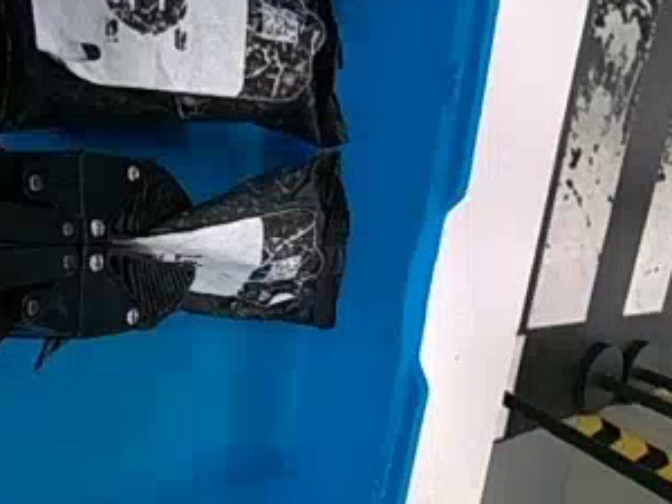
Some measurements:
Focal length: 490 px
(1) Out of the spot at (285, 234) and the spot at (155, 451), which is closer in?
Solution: spot at (285, 234)
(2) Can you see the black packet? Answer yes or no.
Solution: yes
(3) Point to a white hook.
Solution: not in view
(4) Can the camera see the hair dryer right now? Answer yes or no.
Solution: no
